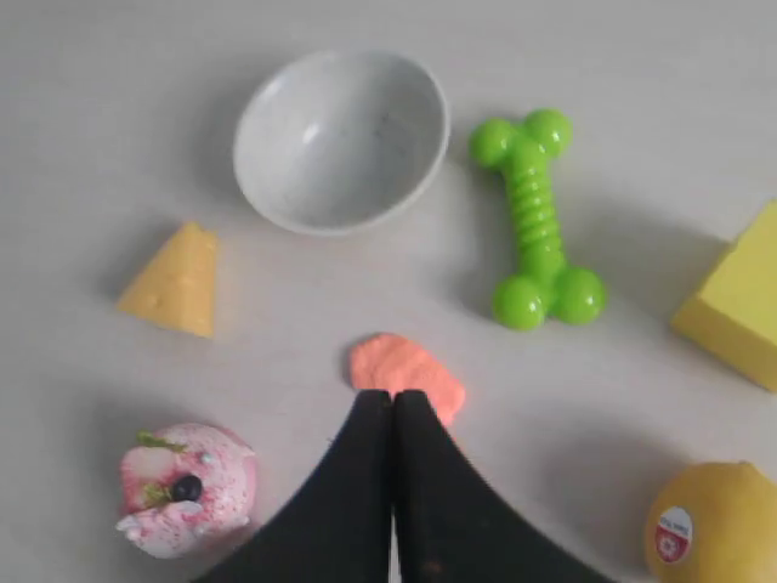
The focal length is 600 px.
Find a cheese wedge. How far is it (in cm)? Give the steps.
Pixel: (171, 294)
Edge pixels: (162, 325), (201, 228)
Apparent size = √((201 - 162)² + (325 - 228)²) = 105 px
Real size ≈ 6.5 cm
Distance from the camera = focal length · real size / apparent size = 600 · 6.5 / 105 = 37.1 cm
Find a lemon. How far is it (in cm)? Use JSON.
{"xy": [710, 528], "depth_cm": 23.9}
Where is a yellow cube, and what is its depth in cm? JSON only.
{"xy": [730, 316], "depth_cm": 26.1}
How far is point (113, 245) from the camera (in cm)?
41.1
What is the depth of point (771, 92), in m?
0.352
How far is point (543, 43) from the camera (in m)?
0.398
